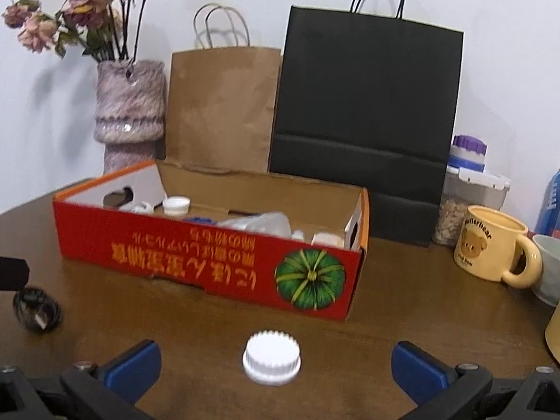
Prompt: Suppose a toy car drives from the bear mug straight to the photo's right side. Does it have to cross the middle of the photo?
Response: No

Prompt: If the gripper is at the image centre, which way, right or left, must it move in the image to reach the bear mug?
Response: Right

